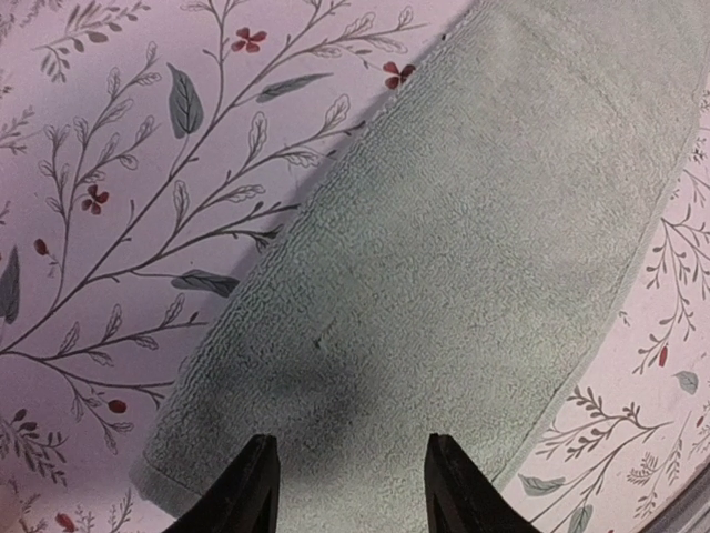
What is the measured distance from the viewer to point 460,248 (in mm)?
134

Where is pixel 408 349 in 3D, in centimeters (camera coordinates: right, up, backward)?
(2.0, -3.1, -12.9)

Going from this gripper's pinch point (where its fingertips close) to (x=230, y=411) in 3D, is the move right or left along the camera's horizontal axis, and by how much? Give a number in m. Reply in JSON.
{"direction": "left", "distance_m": 0.042}

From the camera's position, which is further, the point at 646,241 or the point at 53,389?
the point at 646,241

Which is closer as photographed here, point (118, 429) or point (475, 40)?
point (118, 429)

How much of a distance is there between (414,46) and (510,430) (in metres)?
0.160

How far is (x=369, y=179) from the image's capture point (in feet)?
0.431

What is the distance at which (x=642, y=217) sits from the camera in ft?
0.471

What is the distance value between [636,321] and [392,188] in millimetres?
131

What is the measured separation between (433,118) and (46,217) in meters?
0.161

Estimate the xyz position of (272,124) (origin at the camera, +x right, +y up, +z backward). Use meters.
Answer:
(-0.029, 0.050, -0.130)

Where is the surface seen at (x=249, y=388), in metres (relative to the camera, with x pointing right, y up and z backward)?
(-0.035, -0.043, -0.121)

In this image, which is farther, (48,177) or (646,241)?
(646,241)

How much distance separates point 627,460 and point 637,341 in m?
0.063

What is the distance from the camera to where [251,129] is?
0.423 feet

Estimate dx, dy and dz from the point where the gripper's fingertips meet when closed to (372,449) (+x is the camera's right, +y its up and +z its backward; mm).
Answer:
(7, -17, -33)

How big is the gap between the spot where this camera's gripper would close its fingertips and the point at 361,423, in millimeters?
33

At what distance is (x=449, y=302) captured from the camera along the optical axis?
13.2 centimetres

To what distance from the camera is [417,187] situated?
133mm

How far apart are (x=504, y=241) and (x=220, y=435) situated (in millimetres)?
126

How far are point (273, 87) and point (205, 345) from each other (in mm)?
97

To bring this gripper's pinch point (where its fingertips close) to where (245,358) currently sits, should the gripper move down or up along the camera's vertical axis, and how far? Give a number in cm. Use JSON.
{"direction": "up", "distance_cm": 1.9}

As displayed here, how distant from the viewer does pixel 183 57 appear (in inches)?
5.02

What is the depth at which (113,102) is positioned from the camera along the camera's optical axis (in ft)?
0.406

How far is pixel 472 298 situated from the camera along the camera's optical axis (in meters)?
0.133
